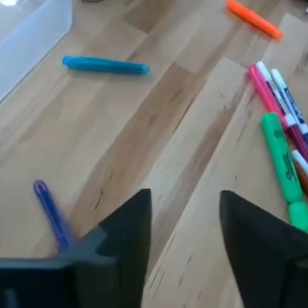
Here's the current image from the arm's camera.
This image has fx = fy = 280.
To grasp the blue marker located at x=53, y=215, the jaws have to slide left.
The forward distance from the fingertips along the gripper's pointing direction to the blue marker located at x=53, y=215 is 9.2 centimeters.
